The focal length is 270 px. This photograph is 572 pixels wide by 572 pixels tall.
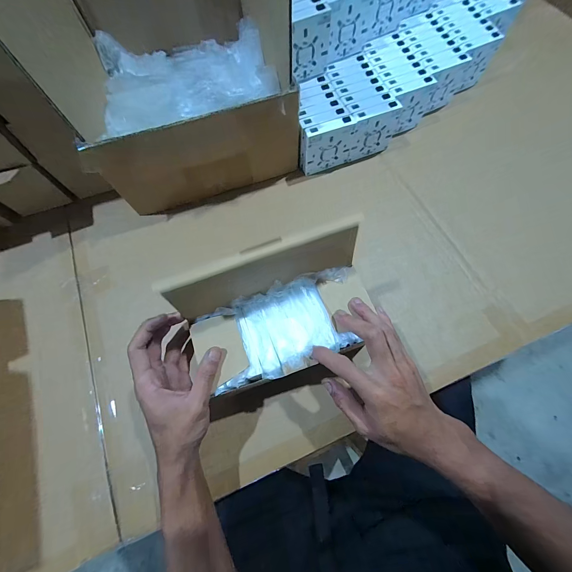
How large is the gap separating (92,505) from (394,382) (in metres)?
0.390

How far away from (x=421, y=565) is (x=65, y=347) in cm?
55.2

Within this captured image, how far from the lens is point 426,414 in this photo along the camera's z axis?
0.878ft

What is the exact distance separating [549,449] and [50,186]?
158.2cm

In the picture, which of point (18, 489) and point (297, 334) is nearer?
point (297, 334)

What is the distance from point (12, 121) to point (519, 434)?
153.1 centimetres

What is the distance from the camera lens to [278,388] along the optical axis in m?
0.420

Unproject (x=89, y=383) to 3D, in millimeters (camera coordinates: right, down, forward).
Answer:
(-283, 140, 392)

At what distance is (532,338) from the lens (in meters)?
0.394

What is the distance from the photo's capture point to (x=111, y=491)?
342 millimetres

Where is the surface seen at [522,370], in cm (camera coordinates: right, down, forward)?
(88.5, 31.7, 101.8)

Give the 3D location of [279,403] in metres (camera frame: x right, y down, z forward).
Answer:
(-0.009, 0.162, 0.374)

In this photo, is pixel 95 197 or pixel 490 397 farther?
pixel 490 397

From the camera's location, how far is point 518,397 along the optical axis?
1001 mm

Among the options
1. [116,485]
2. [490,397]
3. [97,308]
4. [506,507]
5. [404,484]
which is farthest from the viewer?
[490,397]

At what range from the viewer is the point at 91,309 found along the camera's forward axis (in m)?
0.434

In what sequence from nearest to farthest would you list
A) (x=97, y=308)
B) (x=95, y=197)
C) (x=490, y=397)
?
(x=97, y=308) → (x=95, y=197) → (x=490, y=397)

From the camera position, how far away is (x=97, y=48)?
0.473 m

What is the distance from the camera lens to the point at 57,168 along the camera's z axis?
44.3cm

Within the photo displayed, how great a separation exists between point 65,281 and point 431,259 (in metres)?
0.603

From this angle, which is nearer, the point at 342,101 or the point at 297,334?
the point at 297,334

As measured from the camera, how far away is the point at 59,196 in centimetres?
48.3

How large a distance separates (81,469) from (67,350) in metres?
0.163
